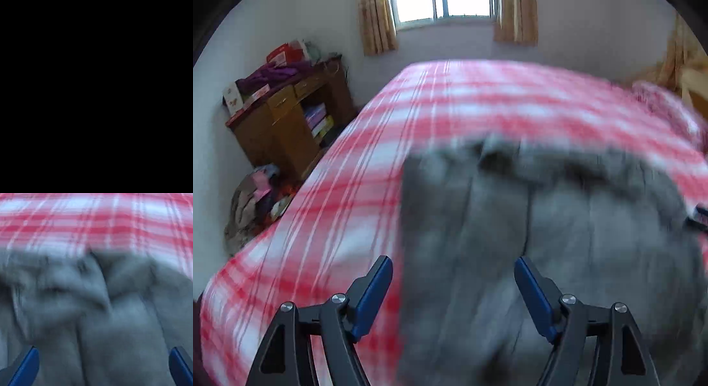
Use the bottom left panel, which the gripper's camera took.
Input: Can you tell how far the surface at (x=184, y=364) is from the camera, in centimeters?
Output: 9.1 cm
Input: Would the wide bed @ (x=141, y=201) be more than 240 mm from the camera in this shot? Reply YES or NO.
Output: YES
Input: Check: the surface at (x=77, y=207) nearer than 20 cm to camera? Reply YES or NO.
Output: NO
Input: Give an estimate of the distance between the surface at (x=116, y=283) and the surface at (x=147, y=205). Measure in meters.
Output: 0.253 m
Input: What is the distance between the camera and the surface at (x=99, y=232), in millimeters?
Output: 320 mm
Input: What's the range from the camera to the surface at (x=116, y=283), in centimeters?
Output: 21.0 cm
